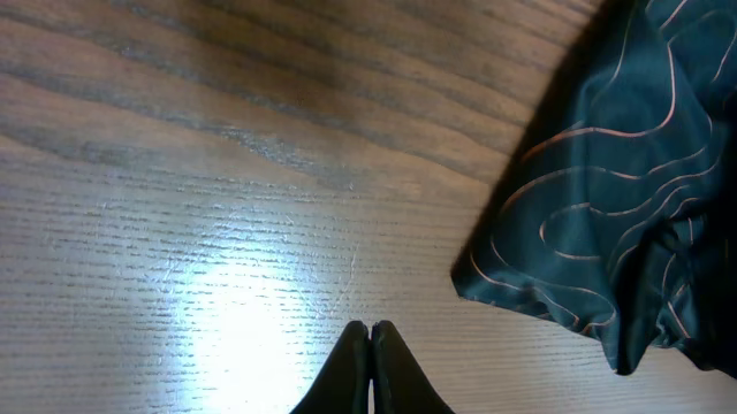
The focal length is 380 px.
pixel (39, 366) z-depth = 138 mm.
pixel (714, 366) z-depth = 268 mm.
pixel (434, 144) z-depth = 155 mm.
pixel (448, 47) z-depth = 143 mm.
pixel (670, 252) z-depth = 221 mm.
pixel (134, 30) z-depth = 112 mm.
